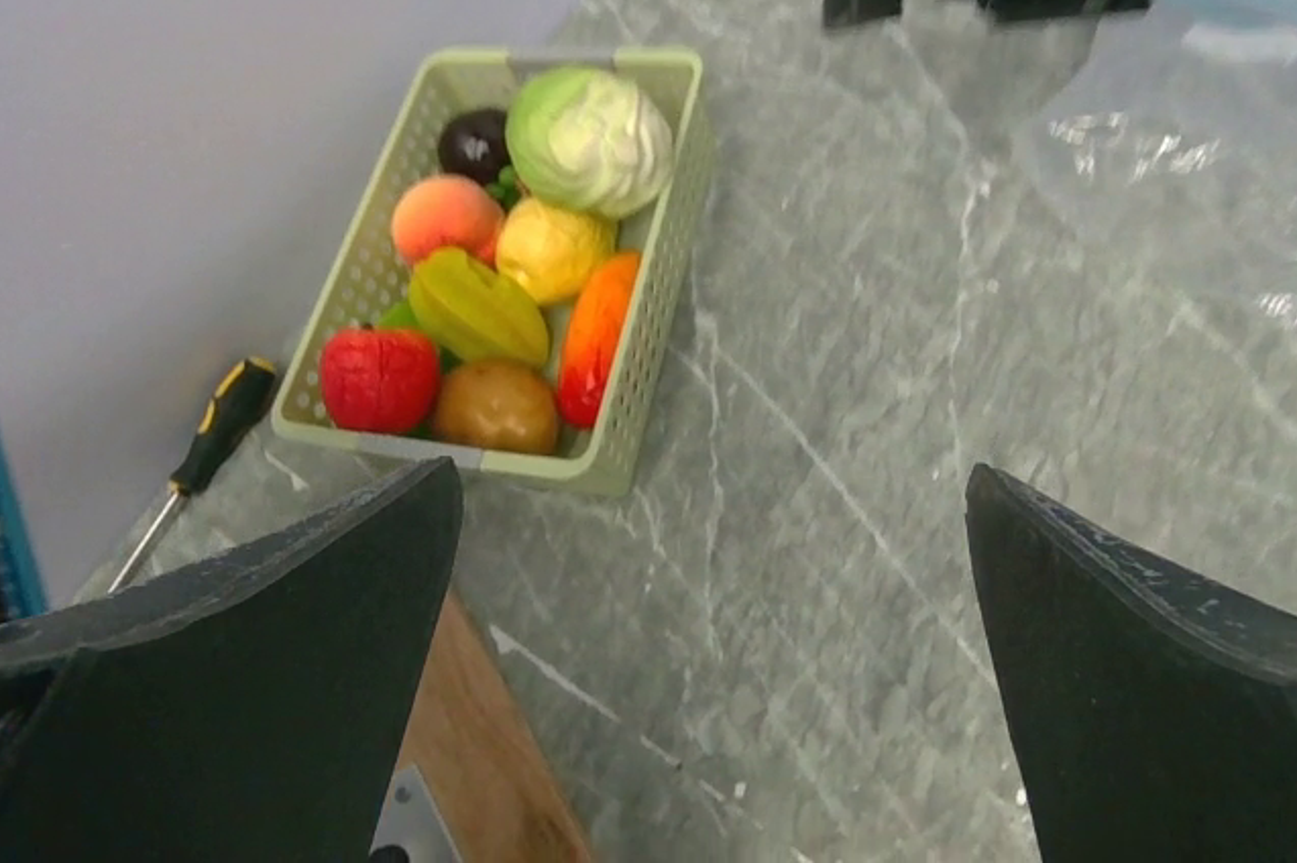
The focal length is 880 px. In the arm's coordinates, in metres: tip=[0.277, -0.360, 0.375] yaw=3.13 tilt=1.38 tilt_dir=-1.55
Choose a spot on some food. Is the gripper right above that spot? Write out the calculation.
Food: at (601, 308)
Where the gripper would land: (863, 727)
Gap right in the picture ≈ -0.140 m
Gap up in the picture ≈ 0.231 m
Picture right, in the arm's axes = (cos(yaw), sin(yaw)) = (cos(3.13), sin(3.13)) = (-1.000, 0.012)
Picture up, in the arm's axes = (-sin(yaw), cos(yaw)) = (-0.012, -1.000)
Move = gap right × picture right + gap up × picture up = -0.140 × (-1.000, 0.012) + 0.231 × (-0.012, -1.000) = (0.137, -0.233) m
Target = tip + move = (0.277, -0.360) + (0.137, -0.233) = (0.414, -0.593) m
Distance to move = √(0.137² + (-0.233)²) = 0.270 m
Lined up (within 0.02 m)? 0.270 ≥ 0.02, so no
